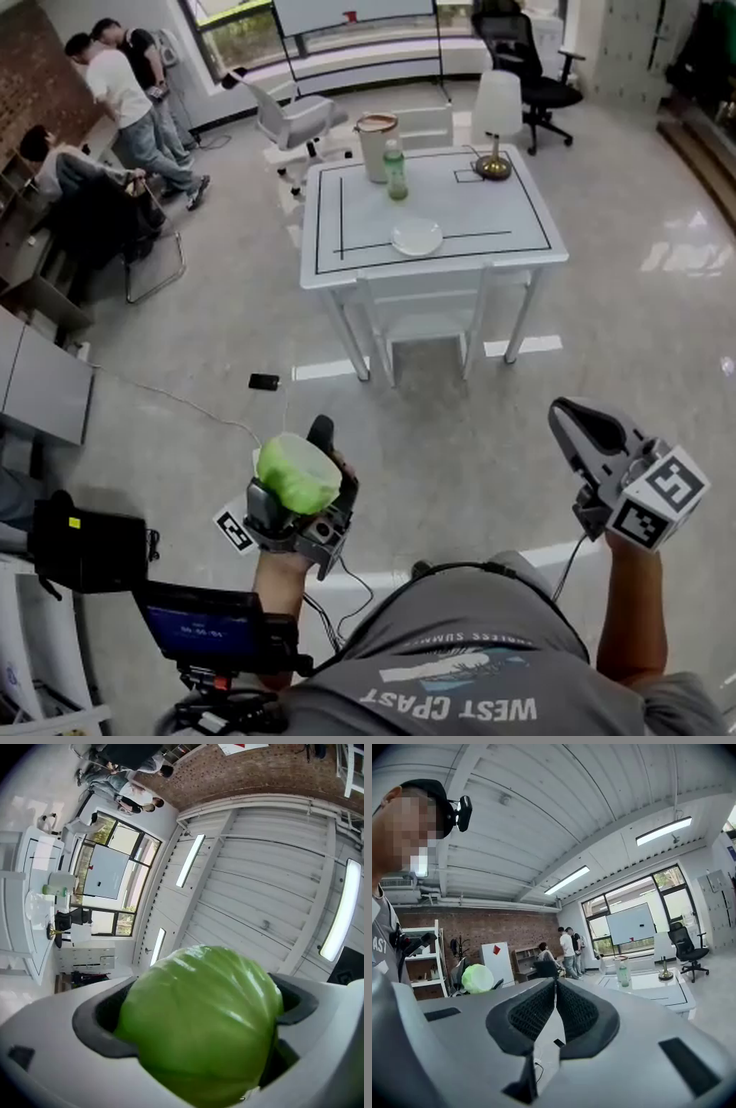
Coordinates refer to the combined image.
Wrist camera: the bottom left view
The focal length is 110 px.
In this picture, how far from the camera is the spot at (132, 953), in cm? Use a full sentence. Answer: The spot at (132, 953) has a depth from the camera of 411.3 cm.
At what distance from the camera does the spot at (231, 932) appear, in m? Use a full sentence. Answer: From the viewpoint of this photo, the spot at (231, 932) is 1.615 m away.
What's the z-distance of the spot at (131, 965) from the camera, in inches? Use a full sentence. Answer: From the lens, the spot at (131, 965) is about 170.0 in away.
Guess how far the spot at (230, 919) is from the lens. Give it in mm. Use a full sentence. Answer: The spot at (230, 919) lies at roughly 1631 mm from the camera.
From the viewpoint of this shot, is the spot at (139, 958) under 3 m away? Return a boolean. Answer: False
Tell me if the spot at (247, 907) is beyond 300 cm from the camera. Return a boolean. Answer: False
